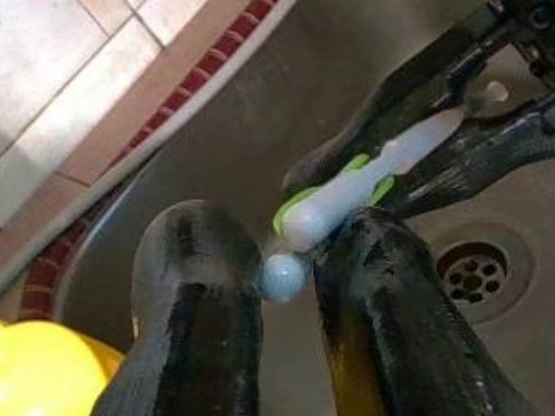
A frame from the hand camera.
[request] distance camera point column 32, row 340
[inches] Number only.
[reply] 9.3
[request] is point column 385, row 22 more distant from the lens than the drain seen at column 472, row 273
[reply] yes
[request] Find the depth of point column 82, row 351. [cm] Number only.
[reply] 21.9
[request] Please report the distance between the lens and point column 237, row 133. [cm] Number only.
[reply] 49.6
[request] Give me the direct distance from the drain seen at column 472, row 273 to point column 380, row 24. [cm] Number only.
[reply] 21.6
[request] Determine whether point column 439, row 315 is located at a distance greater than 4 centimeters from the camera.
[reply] yes
